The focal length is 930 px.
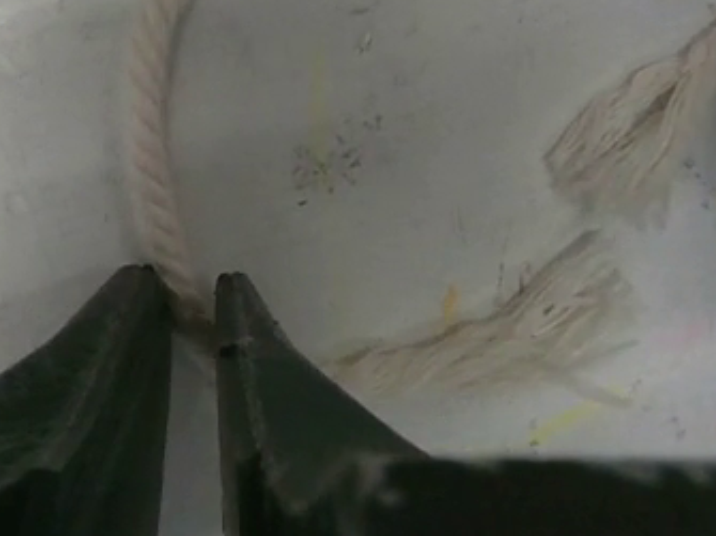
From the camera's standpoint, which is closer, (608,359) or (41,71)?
(41,71)

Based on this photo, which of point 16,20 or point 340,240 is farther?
point 340,240

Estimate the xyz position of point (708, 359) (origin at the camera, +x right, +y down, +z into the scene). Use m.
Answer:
(0.065, 0.017, 0.188)

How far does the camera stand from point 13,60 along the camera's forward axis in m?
0.135

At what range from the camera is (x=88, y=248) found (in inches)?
5.72

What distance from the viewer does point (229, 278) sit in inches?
5.49

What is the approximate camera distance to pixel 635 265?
7.00 inches

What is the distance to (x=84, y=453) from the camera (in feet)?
0.249

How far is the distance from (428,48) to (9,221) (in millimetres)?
74

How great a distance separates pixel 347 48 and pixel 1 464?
99mm

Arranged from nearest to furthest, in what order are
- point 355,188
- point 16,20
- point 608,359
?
1. point 16,20
2. point 355,188
3. point 608,359

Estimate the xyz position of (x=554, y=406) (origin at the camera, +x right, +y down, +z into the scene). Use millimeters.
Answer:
(35, 25, 179)

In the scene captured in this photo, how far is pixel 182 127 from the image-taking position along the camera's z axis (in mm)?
146

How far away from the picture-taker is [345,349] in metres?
0.164

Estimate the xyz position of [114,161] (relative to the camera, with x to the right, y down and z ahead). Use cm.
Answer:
(-3.9, -1.7, 14.3)

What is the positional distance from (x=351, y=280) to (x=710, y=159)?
0.070m

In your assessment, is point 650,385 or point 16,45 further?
point 650,385

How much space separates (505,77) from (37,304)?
0.286 ft

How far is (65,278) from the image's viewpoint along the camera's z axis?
14.5 cm

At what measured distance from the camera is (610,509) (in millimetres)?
34

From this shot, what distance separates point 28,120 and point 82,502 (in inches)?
3.35

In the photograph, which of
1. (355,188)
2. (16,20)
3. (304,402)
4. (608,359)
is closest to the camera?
(304,402)

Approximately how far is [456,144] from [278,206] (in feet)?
0.107
